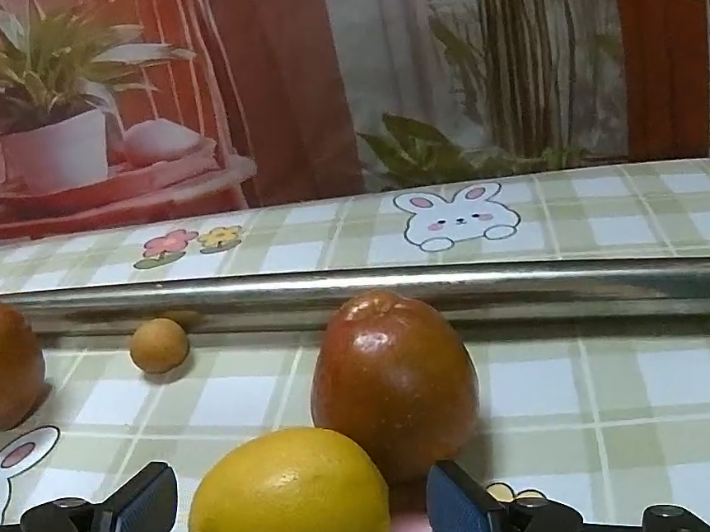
Scanning the image like a line of English text, which would you come to first, the small tan fruit seen at 161,347 or the red apple?

the small tan fruit

If the picture were reflected across its vertical centre line, is the red apple then to the left or right of the small tan fruit seen at 161,347?

left

Which of the red apple or the lemon sits with a smaller gap to the image's upper border?

the red apple

For which would a laser rangefinder at the camera measure a shorter light flight time: the lemon or the small tan fruit seen at 161,347?

the lemon

